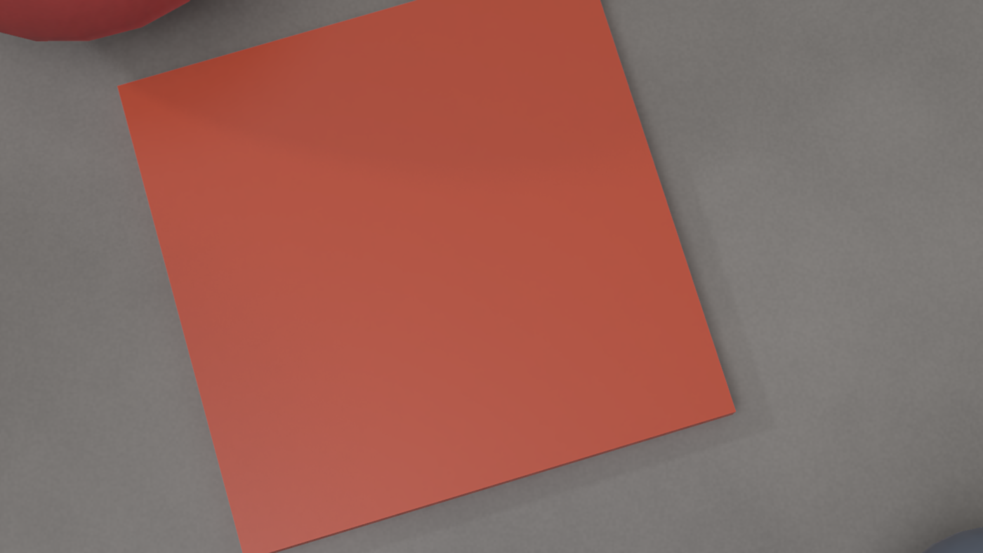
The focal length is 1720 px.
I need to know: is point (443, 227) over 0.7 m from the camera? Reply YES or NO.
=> NO.
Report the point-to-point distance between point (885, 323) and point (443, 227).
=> 0.079 m.
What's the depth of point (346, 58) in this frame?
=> 0.306 m.
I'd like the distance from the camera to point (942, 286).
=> 0.302 m.
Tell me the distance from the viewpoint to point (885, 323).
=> 0.300 m.
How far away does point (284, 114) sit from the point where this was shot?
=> 0.304 m.
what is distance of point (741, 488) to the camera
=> 0.295 m.
